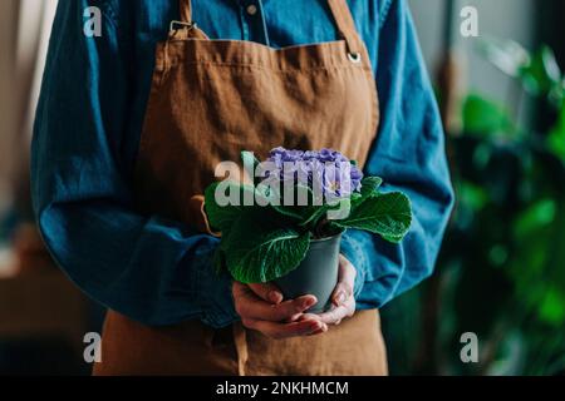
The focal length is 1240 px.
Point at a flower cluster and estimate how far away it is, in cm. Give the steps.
Position in the image: (318, 171)
Edges: (269, 158), (360, 182)
Span in the image = sqrt((360 - 269)^2 + (182 - 158)^2) = 94 px
Real span: about 10.5 cm
Depth = focal length * real span / span in the image = 1240 * 10.5 / 94 = 138.5 cm
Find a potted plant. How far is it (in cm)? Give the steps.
Position in the image: (298, 218)
Edges: (212, 228), (408, 201)
Span in the image = sqrt((408 - 212)^2 + (228 - 201)^2) = 198 px
Real span: about 22.4 cm
Depth = focal length * real span / span in the image = 1240 * 22.4 / 198 = 140.3 cm
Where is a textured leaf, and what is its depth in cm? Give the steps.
Position in the image: (263, 251)
Edges: (225, 252), (308, 248)
Span in the image = sqrt((308 - 225)^2 + (252 - 248)^2) = 83 px
Real span: about 9.3 cm
Depth = focal length * real span / span in the image = 1240 * 9.3 / 83 = 138.9 cm
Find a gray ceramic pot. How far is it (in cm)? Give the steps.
Position in the image: (314, 273)
Edges: (291, 298), (339, 234)
Span in the image = sqrt((339 - 291)^2 + (298 - 234)^2) = 80 px
Real span: about 9.3 cm
Depth = focal length * real span / span in the image = 1240 * 9.3 / 80 = 144.2 cm
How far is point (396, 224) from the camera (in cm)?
142.9
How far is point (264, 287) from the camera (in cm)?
146.3
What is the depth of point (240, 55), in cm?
163.9
